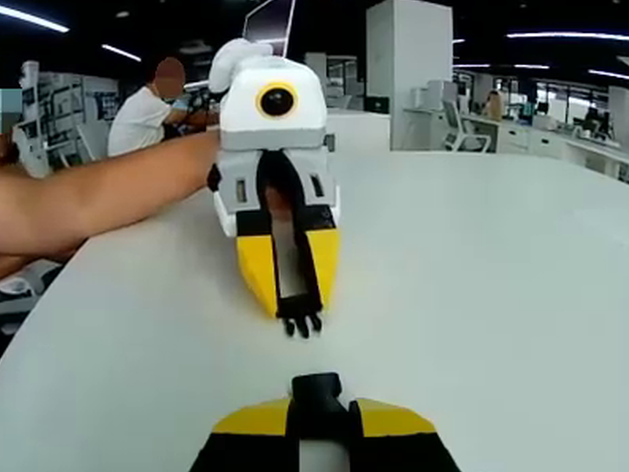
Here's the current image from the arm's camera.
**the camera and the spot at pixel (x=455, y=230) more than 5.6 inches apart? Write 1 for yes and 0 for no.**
1

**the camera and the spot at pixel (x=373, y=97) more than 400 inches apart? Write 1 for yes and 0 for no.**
0

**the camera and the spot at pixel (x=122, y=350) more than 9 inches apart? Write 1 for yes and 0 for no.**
0

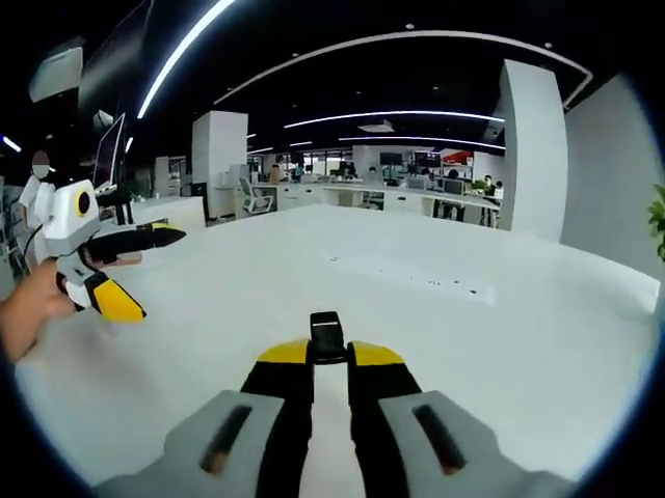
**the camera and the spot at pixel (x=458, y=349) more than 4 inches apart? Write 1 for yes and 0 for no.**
1

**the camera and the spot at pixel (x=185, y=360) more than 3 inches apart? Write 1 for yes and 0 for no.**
1

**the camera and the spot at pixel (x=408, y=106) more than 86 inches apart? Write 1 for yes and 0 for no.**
1

